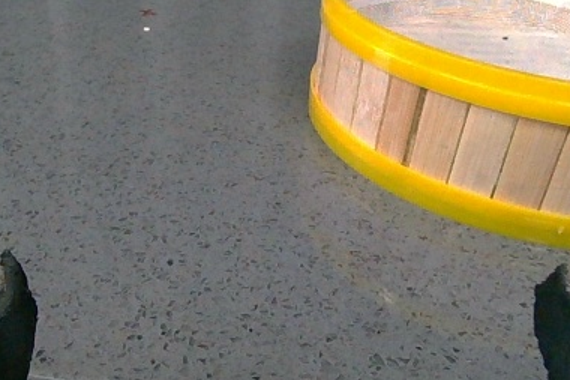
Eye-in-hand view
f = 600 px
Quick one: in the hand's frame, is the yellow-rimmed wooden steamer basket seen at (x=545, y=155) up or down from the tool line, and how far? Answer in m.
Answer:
Down 0.035 metres.
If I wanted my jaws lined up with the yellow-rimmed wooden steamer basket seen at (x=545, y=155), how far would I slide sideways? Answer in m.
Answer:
Right 0.110 metres.
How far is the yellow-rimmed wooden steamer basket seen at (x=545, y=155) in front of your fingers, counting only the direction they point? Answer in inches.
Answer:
4.7 inches.
